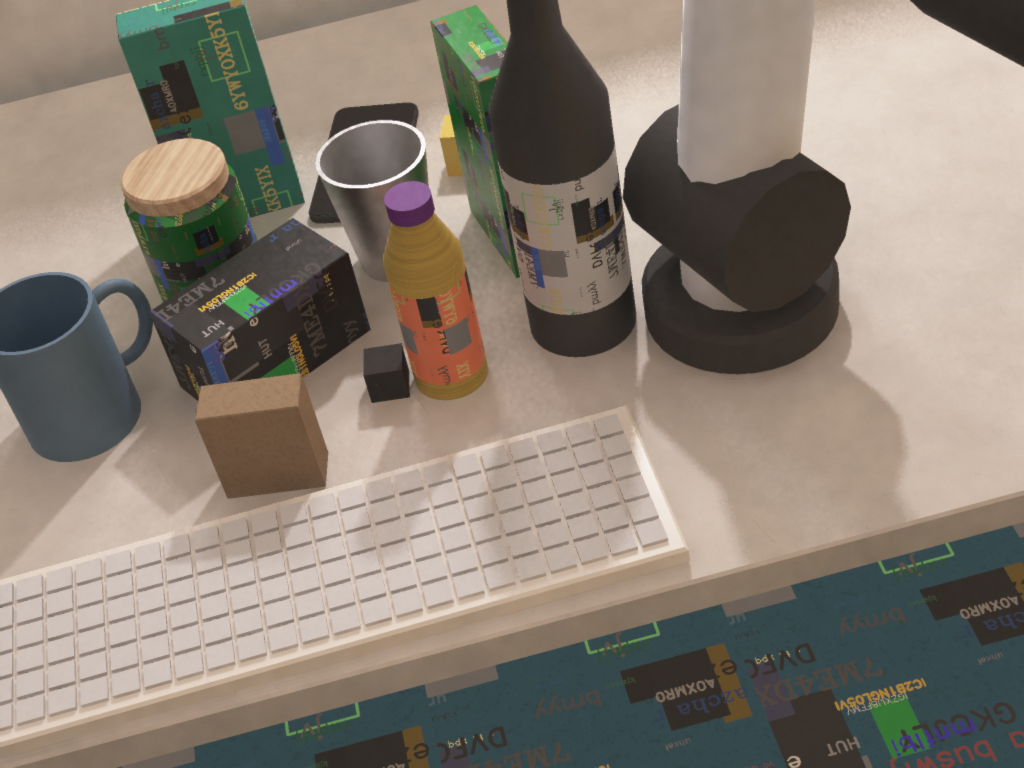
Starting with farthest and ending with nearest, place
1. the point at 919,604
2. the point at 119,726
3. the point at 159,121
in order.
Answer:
the point at 919,604, the point at 159,121, the point at 119,726

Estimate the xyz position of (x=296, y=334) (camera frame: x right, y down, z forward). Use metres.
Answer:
(-0.149, -0.034, 1.077)

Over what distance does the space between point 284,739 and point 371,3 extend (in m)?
0.931

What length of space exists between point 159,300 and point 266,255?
0.473ft

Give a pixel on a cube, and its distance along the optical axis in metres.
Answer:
(386, 373), 1.055 metres

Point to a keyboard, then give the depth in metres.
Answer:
(328,577), 0.945 metres

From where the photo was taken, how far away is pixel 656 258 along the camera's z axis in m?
1.083

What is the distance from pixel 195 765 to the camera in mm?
1916

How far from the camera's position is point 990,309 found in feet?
3.437

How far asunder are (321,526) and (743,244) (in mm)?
316

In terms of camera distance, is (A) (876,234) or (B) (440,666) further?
(A) (876,234)

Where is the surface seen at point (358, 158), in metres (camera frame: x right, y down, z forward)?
(-0.114, -0.168, 1.155)

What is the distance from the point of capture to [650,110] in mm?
1270

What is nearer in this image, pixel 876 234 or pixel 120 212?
pixel 876 234

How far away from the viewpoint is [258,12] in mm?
1455

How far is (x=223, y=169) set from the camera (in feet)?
3.601

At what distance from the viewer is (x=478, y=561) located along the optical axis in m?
0.940

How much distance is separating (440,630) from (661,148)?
33.9cm

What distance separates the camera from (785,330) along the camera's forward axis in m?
1.015
